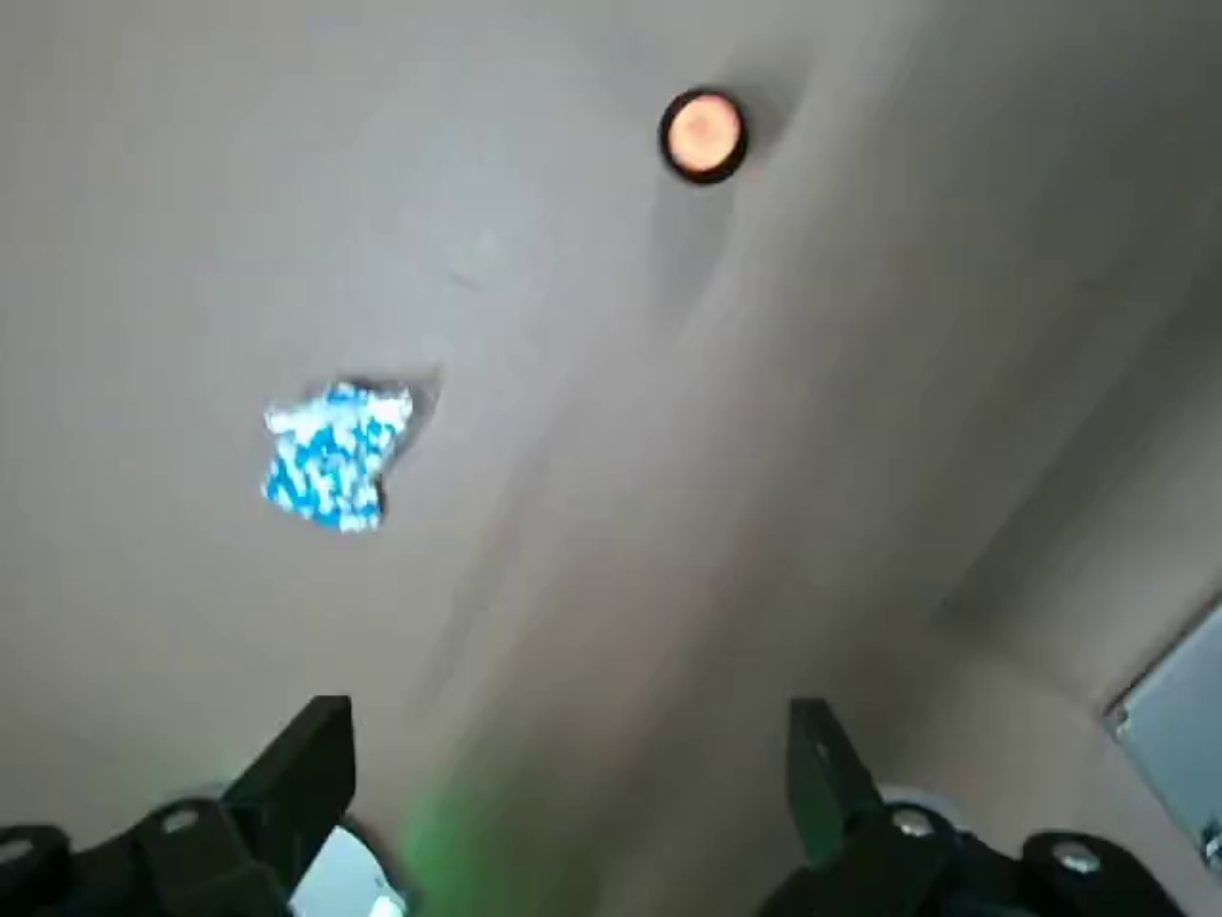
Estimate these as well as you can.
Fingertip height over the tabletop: 13.3 in
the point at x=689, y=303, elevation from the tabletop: 0.0 in
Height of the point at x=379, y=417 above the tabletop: 0.6 in
